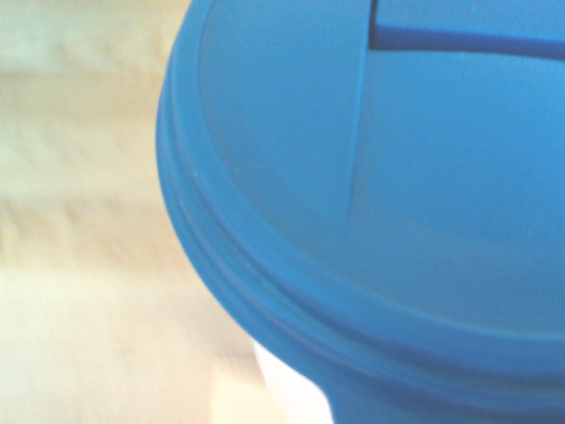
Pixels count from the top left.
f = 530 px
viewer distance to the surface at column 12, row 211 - 36.1 cm
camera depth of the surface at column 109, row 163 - 37.3 cm
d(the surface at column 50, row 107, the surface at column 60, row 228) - 9.5 cm
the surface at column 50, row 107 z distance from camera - 39.0 cm
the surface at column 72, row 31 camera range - 41.3 cm
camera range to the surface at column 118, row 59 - 40.3 cm
